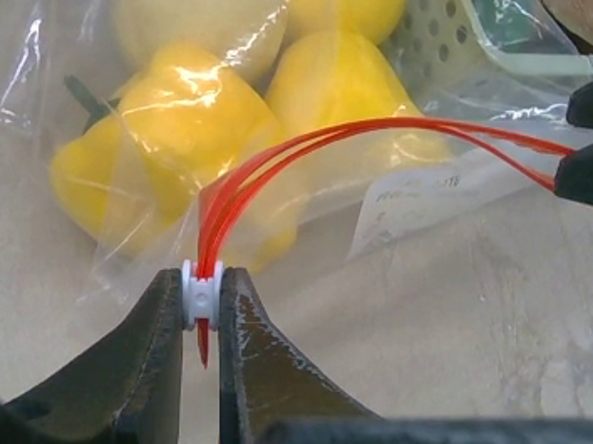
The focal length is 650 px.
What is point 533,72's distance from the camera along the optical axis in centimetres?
30.0

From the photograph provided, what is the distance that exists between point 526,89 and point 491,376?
141 millimetres

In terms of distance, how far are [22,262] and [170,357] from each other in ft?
0.616

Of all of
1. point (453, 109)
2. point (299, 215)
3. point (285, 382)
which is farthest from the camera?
point (453, 109)

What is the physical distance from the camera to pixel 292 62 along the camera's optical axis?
26.8 centimetres

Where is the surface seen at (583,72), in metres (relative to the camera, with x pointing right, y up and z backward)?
(0.135, 0.071, -0.315)

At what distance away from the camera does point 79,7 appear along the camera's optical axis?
0.302 m

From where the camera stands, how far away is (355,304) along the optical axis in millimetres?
316

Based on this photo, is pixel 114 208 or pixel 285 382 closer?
pixel 285 382

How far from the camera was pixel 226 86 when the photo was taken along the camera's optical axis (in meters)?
0.231

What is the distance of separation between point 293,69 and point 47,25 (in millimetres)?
125

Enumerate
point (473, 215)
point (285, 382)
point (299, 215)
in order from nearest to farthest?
point (285, 382) < point (299, 215) < point (473, 215)

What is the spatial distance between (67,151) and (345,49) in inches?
5.00

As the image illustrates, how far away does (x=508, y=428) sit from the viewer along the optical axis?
34 millimetres

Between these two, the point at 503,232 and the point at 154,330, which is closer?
the point at 154,330

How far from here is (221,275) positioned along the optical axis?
139mm

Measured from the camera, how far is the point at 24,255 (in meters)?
0.258

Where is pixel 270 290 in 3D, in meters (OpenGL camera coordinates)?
(-0.012, -0.031, -0.299)

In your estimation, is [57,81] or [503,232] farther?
[503,232]

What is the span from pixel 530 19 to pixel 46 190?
24.3cm

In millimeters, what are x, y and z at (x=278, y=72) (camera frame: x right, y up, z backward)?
(-7, 61, -264)

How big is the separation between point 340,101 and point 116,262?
0.108 meters

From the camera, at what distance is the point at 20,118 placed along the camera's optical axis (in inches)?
10.91
